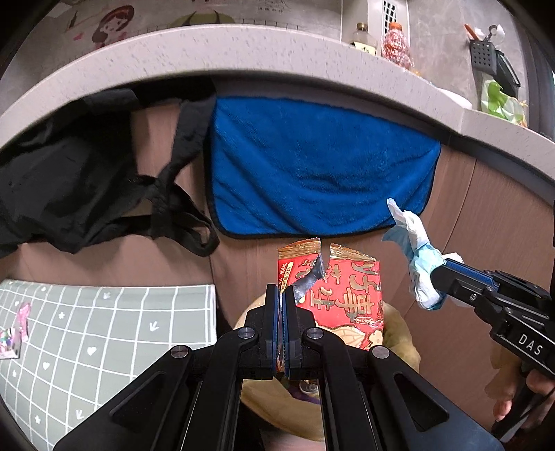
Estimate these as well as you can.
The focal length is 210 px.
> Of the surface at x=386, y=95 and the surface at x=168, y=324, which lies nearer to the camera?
Between the surface at x=386, y=95 and the surface at x=168, y=324, the lens is nearest to the surface at x=386, y=95.
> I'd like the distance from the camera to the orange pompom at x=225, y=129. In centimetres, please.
This image doesn't seem to have an orange pompom in it.
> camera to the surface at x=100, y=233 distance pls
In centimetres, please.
Looking through the camera, the surface at x=100, y=233 is about 20.5 cm away.
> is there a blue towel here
yes
